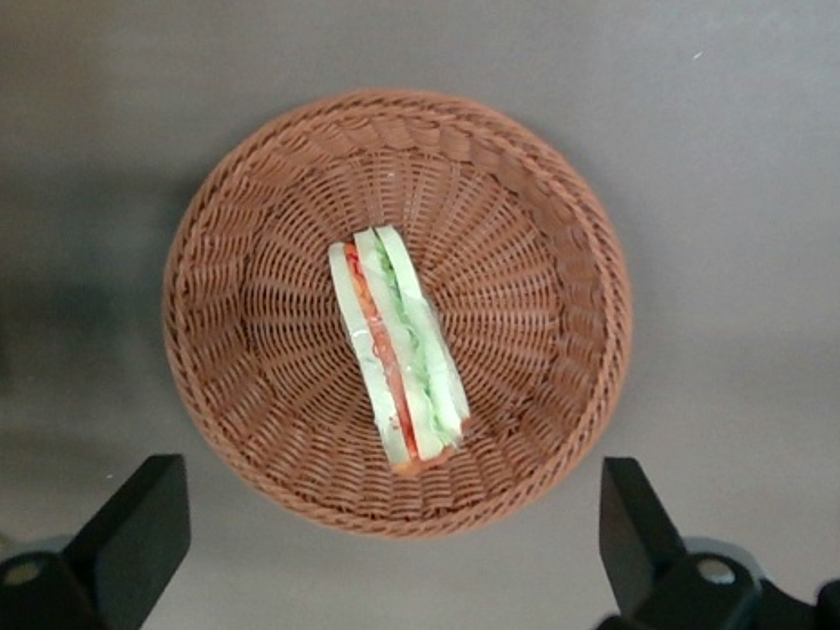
Distance and direction, both horizontal and vertical, from the gripper's aim to the round reddish-brown basket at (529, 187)? Answer in a sentence.
The sideways and vertical offset from the gripper's axis to the round reddish-brown basket is 6.2 centimetres right and 3.9 centimetres up.

How far ahead of the fingertips, in the direction they point, is the round reddish-brown basket? Answer in a sentence.
Measured along the approach axis, the fingertips are short of the round reddish-brown basket by 28.6 centimetres.

How far am I from the sandwich, measured at the fingertips? Answer in a sentence.
The sandwich is located 24.1 centimetres from the end effector's fingertips.

